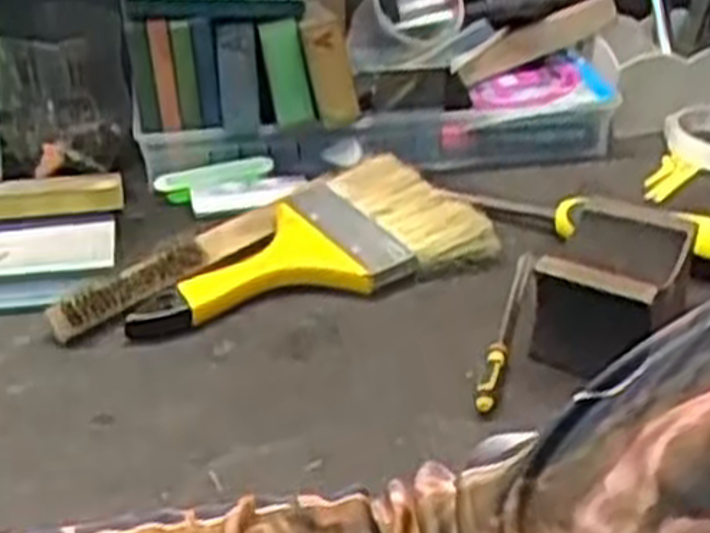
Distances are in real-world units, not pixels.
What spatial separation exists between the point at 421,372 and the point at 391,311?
66 mm

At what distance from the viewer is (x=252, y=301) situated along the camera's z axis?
677 mm

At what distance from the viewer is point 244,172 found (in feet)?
2.640

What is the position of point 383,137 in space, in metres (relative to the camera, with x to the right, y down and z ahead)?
(0.020, -0.092, 0.822)

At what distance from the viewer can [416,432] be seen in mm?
581

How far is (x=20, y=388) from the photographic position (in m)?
0.610

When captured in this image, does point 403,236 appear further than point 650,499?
Yes

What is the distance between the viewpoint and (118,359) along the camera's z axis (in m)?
0.631

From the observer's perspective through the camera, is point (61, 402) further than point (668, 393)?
Yes

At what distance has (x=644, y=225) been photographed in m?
0.646

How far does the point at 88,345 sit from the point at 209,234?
0.123 m

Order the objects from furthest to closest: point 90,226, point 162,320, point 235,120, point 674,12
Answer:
point 674,12, point 235,120, point 90,226, point 162,320

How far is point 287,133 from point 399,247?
0.488 feet

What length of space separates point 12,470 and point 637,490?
1.087 feet

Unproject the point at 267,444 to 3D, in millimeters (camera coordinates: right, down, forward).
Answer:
(-44, 89, 575)

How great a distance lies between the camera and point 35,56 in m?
0.795

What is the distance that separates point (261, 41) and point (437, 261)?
0.637 ft

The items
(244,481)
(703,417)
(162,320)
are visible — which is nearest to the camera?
(703,417)

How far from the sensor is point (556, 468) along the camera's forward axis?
13.62 inches

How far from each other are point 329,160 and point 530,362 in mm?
257

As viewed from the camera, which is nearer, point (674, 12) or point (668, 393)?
point (668, 393)

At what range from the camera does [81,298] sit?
651 mm

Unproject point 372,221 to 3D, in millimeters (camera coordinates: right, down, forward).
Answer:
(11, -29, 729)
